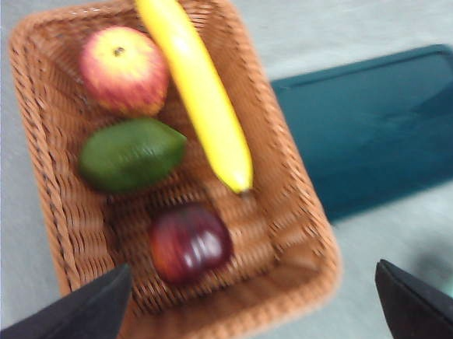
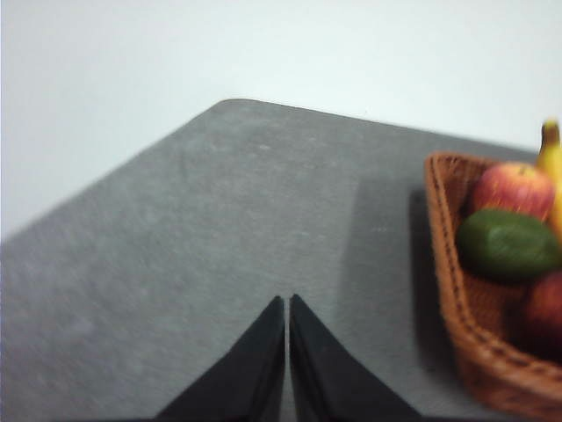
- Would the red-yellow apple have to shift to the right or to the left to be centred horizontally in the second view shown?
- Left
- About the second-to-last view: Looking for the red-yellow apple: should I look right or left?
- Left
